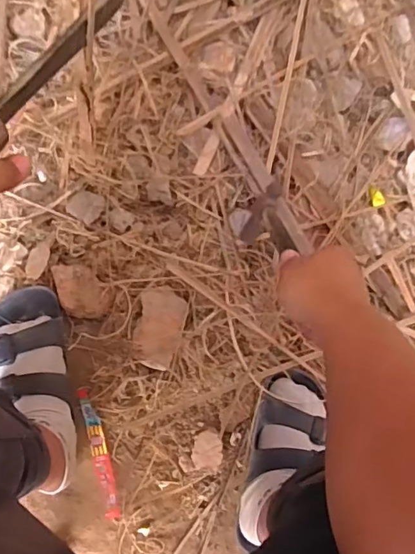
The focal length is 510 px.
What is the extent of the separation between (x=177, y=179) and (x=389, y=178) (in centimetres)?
29.6

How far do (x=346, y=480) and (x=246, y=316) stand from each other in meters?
0.410

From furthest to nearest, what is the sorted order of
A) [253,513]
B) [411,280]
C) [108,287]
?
1. [411,280]
2. [108,287]
3. [253,513]

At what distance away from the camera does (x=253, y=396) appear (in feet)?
2.359

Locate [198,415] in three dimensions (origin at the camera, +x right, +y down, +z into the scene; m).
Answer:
(-0.014, 0.198, 0.700)

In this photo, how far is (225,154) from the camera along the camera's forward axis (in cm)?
75.1

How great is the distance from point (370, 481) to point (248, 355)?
1.443 feet

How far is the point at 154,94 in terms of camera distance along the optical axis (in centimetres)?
74.9

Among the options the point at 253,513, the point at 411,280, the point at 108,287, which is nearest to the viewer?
the point at 253,513

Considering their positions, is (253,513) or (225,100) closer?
(253,513)

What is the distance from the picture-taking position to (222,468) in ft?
2.275

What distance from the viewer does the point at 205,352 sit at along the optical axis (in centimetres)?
69.7

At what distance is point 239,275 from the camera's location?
2.343ft

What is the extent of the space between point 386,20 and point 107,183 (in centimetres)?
43.1

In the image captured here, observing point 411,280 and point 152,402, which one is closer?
point 152,402

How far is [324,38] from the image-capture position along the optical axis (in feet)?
2.560

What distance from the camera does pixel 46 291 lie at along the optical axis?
0.682 m

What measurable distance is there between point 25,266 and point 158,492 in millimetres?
355

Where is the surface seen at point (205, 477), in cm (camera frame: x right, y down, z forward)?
(-0.3, 28.7, 68.9)

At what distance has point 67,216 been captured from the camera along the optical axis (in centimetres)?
69.9

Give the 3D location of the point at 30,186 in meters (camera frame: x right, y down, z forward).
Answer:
(-0.234, -0.108, 0.709)

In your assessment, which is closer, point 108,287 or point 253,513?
point 253,513

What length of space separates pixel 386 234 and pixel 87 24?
484 millimetres
